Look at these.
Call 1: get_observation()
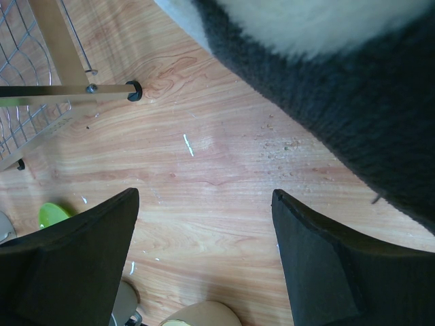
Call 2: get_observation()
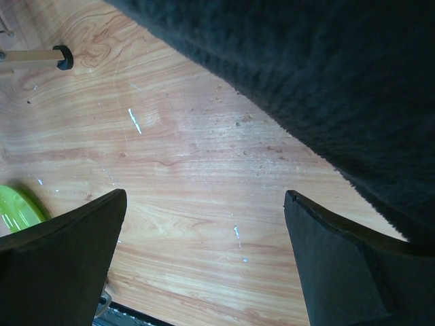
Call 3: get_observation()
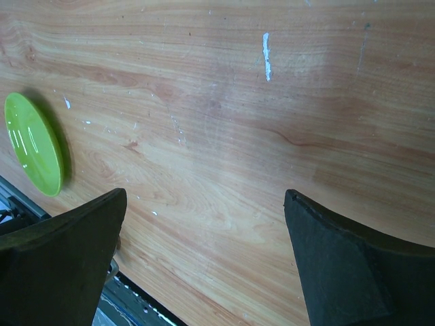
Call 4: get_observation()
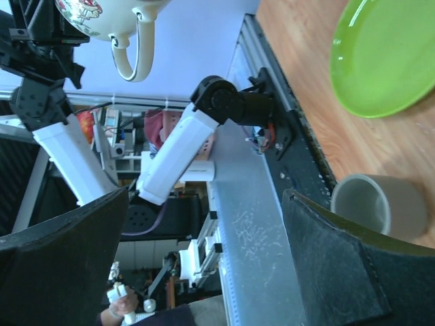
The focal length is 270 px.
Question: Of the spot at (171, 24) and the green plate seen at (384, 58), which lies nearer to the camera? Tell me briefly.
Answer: The green plate seen at (384, 58) is closest.

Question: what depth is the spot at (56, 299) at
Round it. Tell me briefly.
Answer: I'd estimate 8 cm.

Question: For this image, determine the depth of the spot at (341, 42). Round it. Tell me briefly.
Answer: Estimated at 31 cm.

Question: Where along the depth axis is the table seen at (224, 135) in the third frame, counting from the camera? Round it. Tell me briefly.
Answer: The camera is 19 cm from the table seen at (224, 135) in the third frame.

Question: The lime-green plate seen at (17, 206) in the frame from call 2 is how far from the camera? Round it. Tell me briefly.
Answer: About 47 cm.

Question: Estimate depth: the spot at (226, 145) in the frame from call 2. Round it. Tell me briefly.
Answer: The camera is 21 cm from the spot at (226, 145) in the frame from call 2.

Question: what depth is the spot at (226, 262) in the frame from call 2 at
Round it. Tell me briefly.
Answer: Depth: 27 cm.

